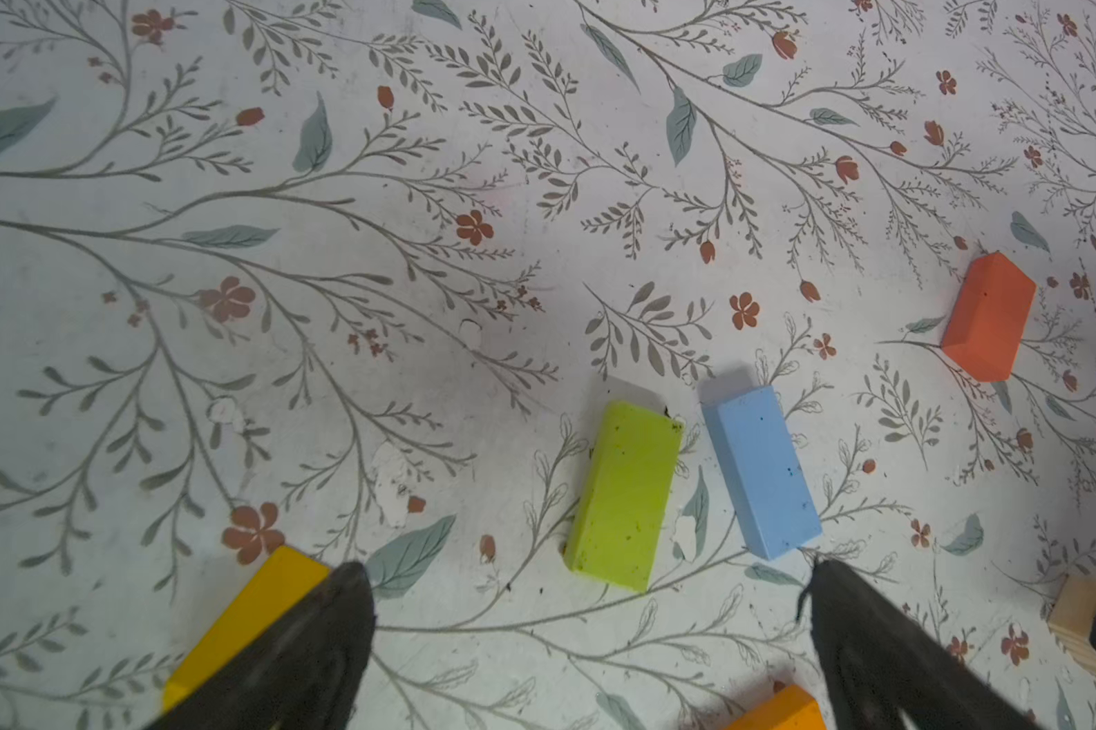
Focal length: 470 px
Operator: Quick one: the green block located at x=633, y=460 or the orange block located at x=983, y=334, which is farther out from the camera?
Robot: orange block
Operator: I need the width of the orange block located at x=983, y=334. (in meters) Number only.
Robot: 0.04
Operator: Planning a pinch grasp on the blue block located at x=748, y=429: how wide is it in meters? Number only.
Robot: 0.03
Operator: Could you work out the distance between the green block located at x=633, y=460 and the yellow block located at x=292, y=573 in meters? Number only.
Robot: 0.12
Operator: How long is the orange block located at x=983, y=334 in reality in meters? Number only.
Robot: 0.06
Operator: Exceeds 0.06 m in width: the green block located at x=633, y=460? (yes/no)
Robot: no
